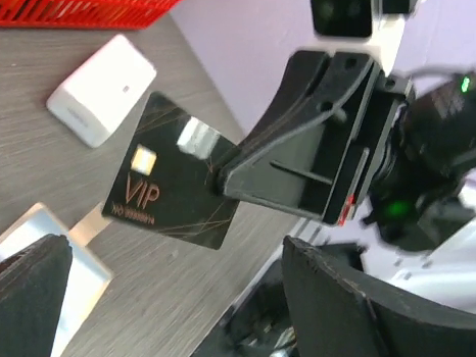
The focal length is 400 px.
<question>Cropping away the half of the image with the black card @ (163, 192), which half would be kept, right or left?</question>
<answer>right</answer>
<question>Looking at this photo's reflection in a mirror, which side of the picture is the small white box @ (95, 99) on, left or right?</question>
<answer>right</answer>
